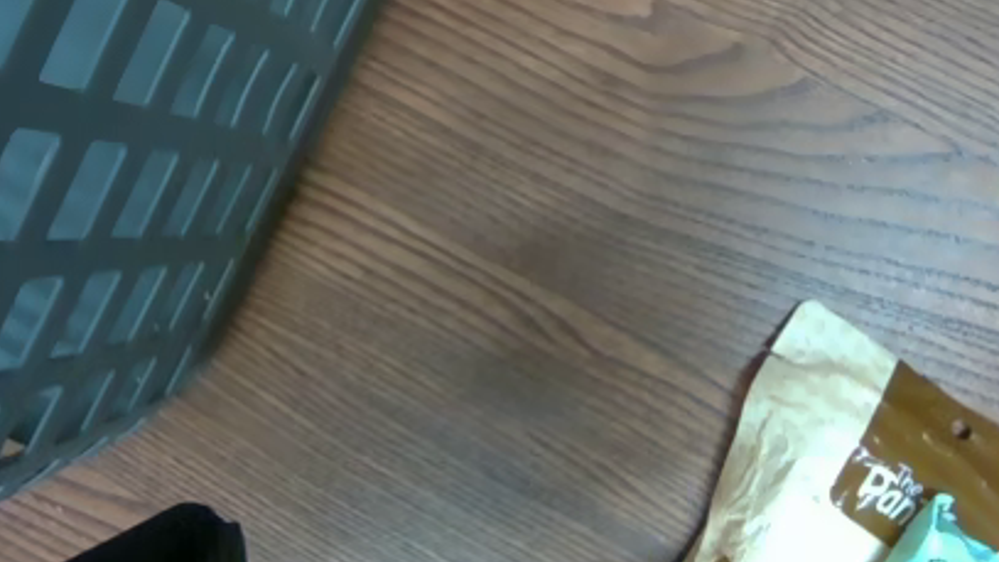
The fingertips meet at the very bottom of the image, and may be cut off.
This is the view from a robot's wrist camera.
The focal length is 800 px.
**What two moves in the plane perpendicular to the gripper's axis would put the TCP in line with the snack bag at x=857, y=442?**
9.5cm right / 12.3cm down.

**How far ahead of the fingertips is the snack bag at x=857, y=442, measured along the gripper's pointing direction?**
Around 17.8cm.

